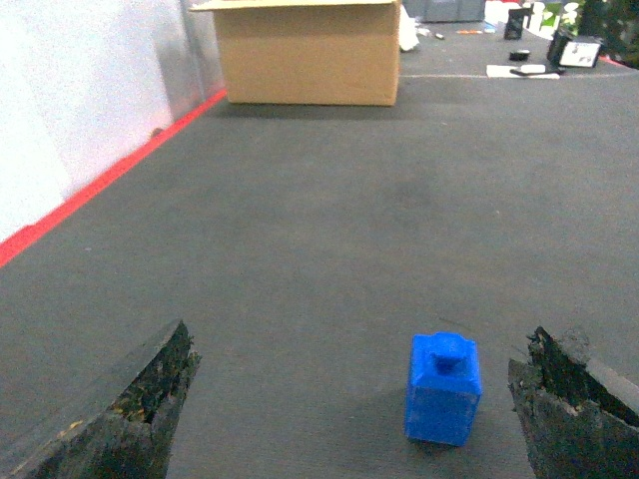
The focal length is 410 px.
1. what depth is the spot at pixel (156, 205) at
659 millimeters
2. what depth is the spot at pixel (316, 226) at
584 millimeters
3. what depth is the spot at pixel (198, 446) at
319 millimeters
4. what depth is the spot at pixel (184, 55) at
1068 millimeters
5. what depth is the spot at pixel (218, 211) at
631 millimeters
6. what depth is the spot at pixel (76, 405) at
70 millimeters
